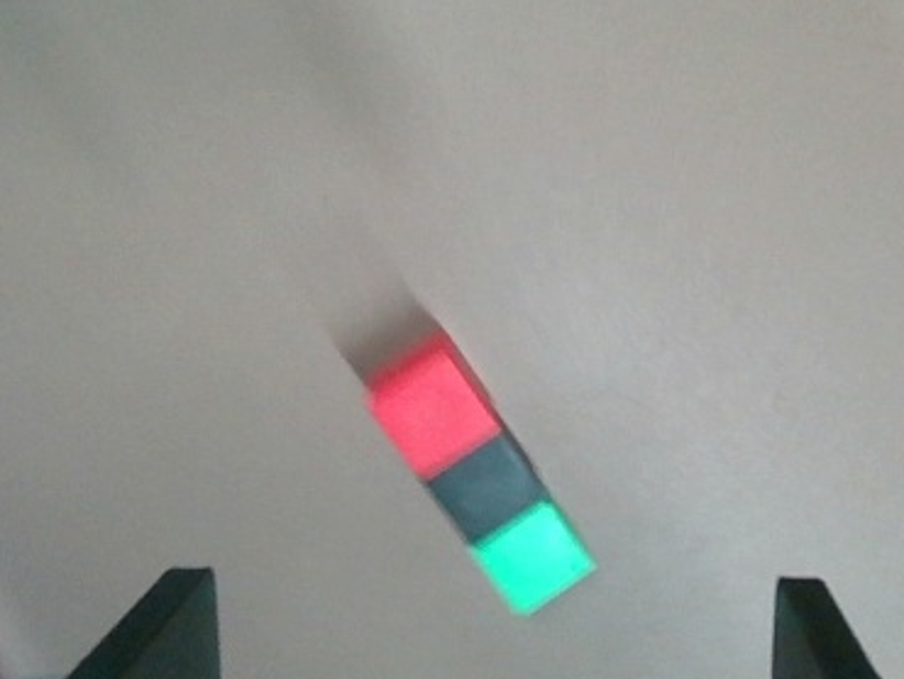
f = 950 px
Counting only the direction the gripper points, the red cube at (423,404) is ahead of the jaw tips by 19 centimeters.
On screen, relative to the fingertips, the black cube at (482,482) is higher.
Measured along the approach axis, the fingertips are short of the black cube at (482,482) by 20 centimeters.
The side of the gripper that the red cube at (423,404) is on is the left.
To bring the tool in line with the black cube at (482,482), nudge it left.
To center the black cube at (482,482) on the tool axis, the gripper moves 2 centimeters left and 4 centimeters down.
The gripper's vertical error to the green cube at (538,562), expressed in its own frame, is 7 centimeters down.
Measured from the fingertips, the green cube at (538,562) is 22 centimeters away.
